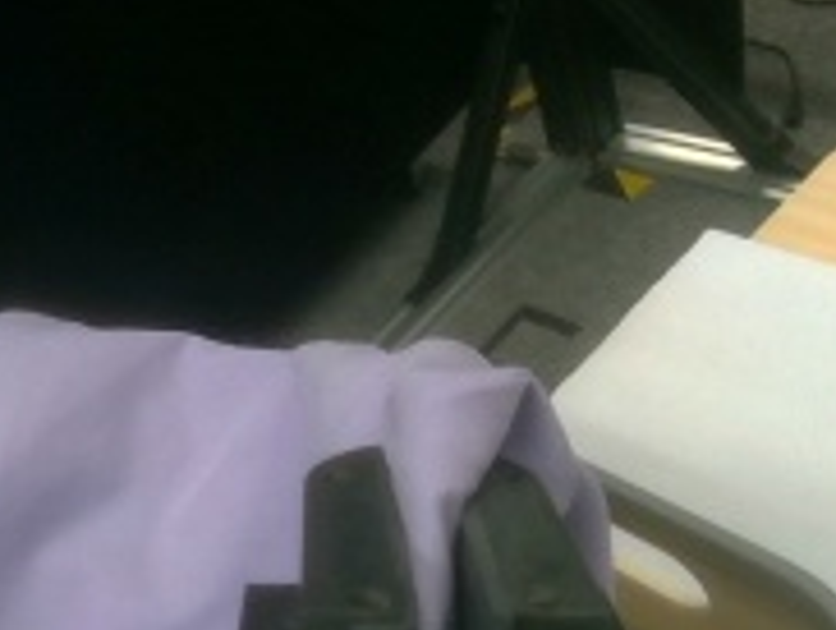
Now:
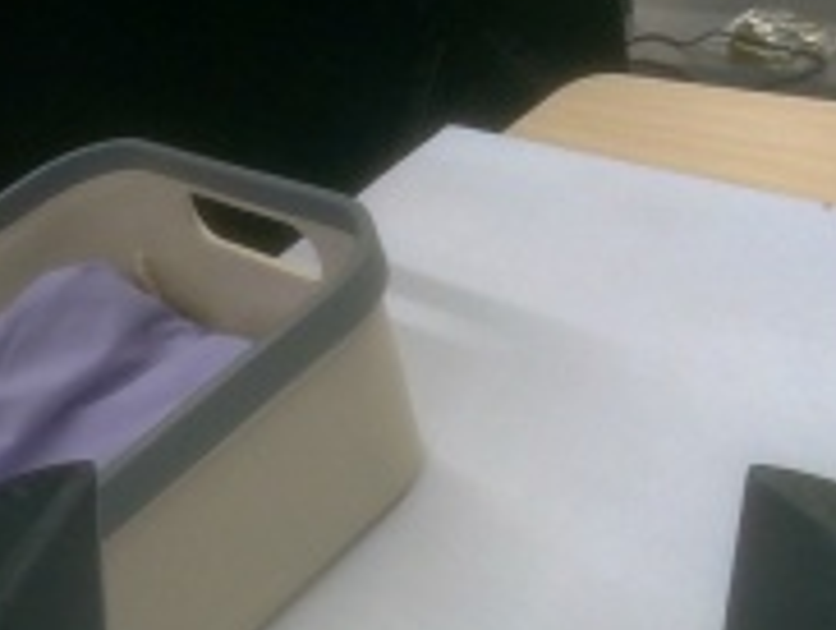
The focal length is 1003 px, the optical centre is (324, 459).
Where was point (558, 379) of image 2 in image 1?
out of view
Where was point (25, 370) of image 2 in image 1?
out of view
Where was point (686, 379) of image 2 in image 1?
out of view
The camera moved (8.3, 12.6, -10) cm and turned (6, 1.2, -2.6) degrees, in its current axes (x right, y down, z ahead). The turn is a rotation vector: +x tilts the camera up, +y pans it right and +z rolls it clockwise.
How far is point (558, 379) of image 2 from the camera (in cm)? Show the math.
Same point in image 1: out of view, so can't triangulate
Estimated depth: about 34.6 cm
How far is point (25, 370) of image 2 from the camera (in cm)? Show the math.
Same point in image 1: out of view, so can't triangulate
Estimated depth: about 38.5 cm
